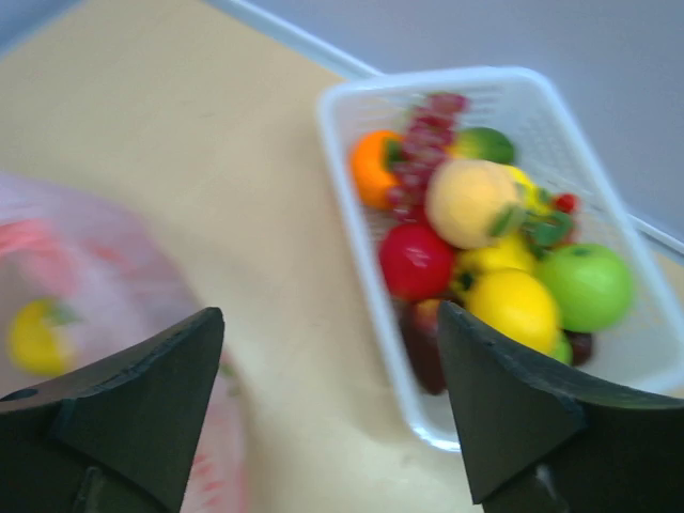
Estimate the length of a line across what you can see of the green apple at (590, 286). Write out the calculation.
True span ≈ 7.5 cm
Edges: (569, 245), (610, 325)
Apparent span = √((610 - 569)² + (325 - 245)²) = 90 px
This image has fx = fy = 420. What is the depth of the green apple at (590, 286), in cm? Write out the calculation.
Depth = focal length · true span / apparent span = 420 · 7.5 / 90 = 35.0 cm
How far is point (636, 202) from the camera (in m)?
0.522
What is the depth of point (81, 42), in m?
0.536
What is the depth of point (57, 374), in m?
0.336
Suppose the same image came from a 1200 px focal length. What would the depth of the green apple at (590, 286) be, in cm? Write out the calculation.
Depth = focal length · true span / apparent span = 1200 · 7.5 / 90 = 100.0 cm
